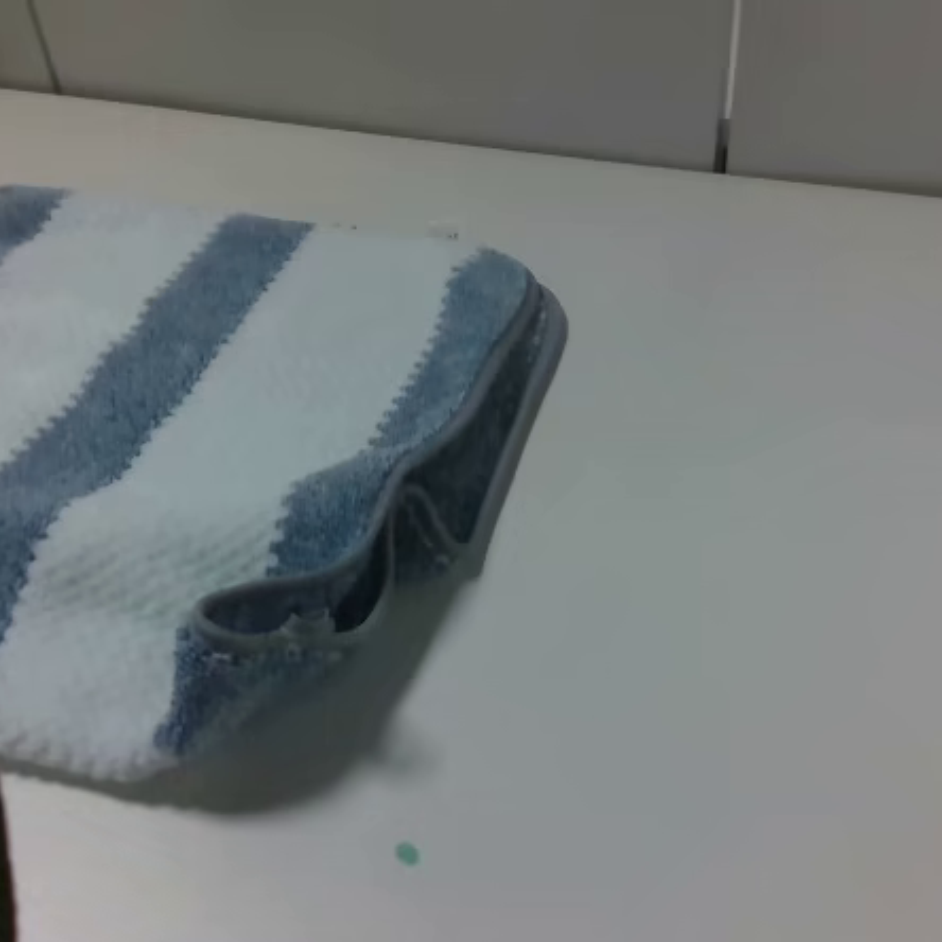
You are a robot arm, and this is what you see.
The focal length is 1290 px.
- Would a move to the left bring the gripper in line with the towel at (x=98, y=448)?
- Yep.
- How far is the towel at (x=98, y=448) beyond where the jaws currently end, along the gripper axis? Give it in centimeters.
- It's 38.6 centimeters.
